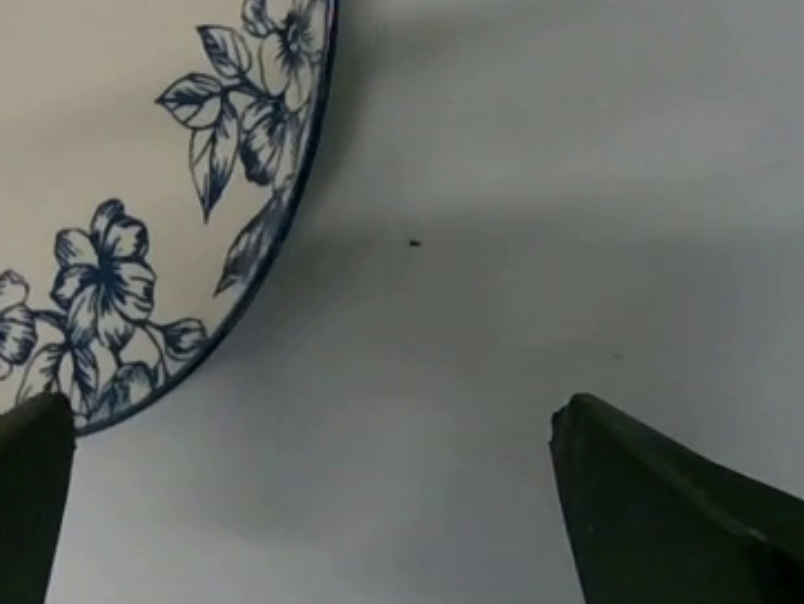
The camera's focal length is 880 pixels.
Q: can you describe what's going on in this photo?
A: a cream plate with dark blue decoration sits partly in view at the upper left, on a plain pale grey-white surface. two dark gripper fingers poke in from the bottom corners, with nothing held between them. there's also a tiny dark speck on the surface near the middle.
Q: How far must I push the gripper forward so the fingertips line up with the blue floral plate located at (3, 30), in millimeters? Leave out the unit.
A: 113
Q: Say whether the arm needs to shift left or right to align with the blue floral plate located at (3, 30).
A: left
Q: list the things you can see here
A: part of a plate, a pale surface, two dark gripper fingers, a small dark speck
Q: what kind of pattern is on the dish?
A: dark blue flowers and leaves
